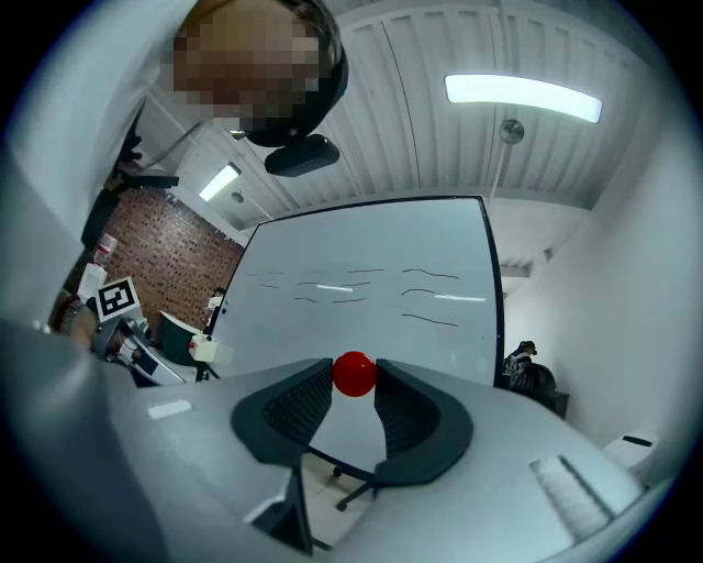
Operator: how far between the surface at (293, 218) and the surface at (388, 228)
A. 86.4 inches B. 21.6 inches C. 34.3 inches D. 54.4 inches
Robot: B.
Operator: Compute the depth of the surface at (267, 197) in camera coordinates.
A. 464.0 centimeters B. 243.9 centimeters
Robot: B.
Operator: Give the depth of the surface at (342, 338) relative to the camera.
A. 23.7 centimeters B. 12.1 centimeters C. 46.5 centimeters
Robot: C.
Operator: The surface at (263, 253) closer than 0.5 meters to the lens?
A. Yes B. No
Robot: B.
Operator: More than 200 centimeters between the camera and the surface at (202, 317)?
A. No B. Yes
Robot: B.
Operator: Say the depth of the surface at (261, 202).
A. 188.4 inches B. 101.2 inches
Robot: B.
